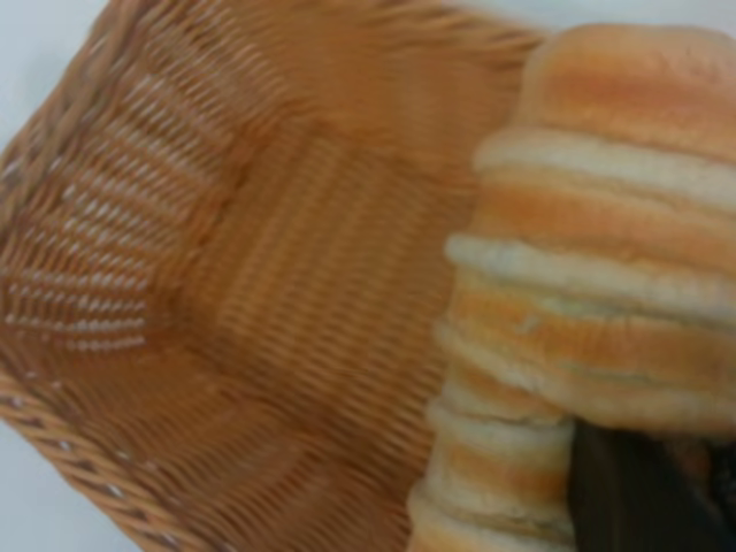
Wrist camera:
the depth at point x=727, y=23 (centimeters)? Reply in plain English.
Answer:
27.7 cm, roughly.
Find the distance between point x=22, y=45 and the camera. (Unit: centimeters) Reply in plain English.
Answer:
I'd say 38.4 cm.
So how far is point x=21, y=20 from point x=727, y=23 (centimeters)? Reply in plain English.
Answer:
Close to 35.2 cm.
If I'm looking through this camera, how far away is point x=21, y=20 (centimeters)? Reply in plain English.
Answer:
Maybe 38.8 cm.
